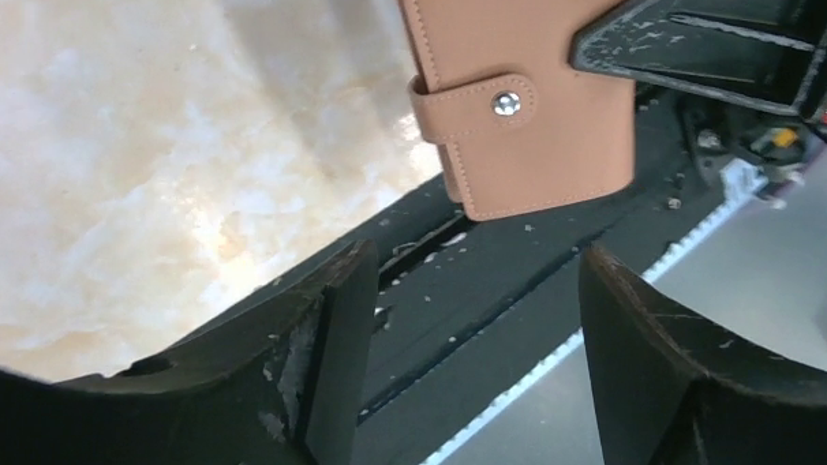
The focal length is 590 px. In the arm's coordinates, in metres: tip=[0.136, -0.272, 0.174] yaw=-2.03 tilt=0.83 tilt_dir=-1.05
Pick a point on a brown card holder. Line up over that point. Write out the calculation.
Brown card holder: at (526, 119)
Where the gripper would land: (296, 163)
Offset right in the image ≈ 0.059 m
Offset up in the image ≈ 0.028 m
Image right, in the arm's axes = (cos(yaw), sin(yaw)) = (cos(-2.03), sin(-2.03)) = (-0.443, -0.896)
Image up, in the arm's axes = (-sin(yaw), cos(yaw)) = (0.896, -0.443)
Move = offset right * image right + offset up * image up = 0.059 * (-0.443, -0.896) + 0.028 * (0.896, -0.443) = (-0.001, -0.065) m
Goal = tip + move = (0.136, -0.272) + (-0.001, -0.065) = (0.135, -0.337) m
Distance to move = sqrt((-0.001)^2 + (-0.065)^2) = 0.065 m
Already lined up (within 0.02 m)? 0.065 >= 0.02, so no
